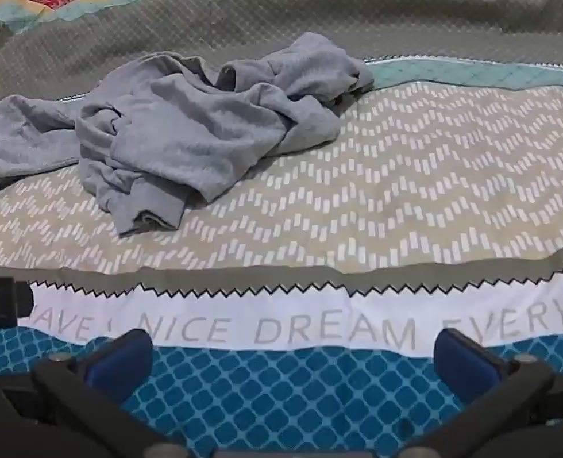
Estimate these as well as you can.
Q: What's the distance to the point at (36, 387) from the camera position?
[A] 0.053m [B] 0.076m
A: [B]
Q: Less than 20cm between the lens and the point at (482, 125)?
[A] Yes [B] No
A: [B]
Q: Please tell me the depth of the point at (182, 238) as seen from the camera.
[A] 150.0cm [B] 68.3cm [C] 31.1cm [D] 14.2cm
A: [C]
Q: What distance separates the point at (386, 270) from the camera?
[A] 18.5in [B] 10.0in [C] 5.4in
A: [B]
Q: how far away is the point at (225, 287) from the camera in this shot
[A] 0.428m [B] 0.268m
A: [B]
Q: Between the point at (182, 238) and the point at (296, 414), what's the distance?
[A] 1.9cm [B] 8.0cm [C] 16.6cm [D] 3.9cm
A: [C]
